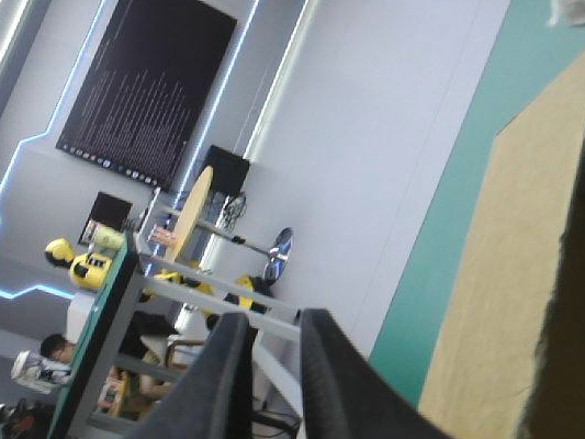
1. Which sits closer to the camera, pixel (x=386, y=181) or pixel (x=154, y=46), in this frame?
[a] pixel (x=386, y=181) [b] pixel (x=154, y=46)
[a]
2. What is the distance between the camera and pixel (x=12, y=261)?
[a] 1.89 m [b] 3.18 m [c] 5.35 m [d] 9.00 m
[c]
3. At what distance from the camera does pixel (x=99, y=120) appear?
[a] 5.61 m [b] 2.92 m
[a]
